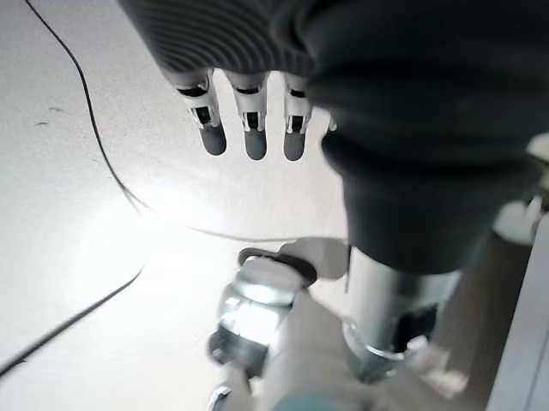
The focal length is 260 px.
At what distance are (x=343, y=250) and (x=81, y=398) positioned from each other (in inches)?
28.47

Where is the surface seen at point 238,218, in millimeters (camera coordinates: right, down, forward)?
(-80, -20, 677)

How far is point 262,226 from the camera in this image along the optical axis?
680 millimetres

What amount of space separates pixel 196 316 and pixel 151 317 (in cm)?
10.7

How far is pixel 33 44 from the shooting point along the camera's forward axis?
0.665m

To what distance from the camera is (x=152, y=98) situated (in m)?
0.679

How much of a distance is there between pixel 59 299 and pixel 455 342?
3.166 feet

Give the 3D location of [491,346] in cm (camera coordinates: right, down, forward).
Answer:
(54.6, 29.7, 66.0)

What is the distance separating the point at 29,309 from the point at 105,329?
0.181 meters

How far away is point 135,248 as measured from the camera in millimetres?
647

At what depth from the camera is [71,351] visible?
0.631m

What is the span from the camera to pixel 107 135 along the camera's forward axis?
661mm

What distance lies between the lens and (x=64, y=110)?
0.655 m

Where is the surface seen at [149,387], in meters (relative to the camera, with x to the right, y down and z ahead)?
(-0.284, 0.381, 0.632)

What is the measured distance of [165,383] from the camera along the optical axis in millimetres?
634

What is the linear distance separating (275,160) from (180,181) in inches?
9.88

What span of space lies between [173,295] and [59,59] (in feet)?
2.137

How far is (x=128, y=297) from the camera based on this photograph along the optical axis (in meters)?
0.640
